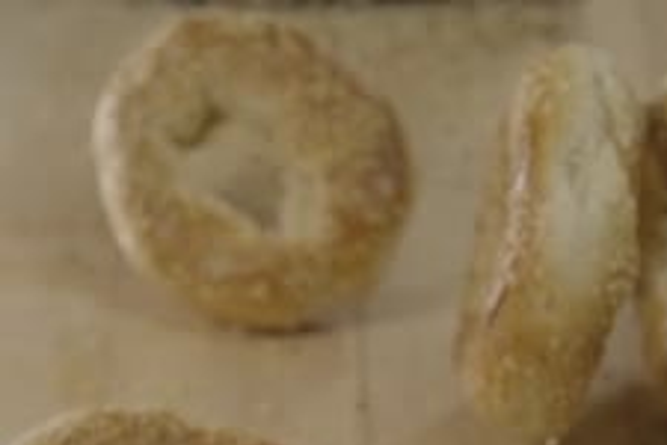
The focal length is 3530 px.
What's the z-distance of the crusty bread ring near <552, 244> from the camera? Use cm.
95.3 cm

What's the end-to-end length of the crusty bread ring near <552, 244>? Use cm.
10.5 cm

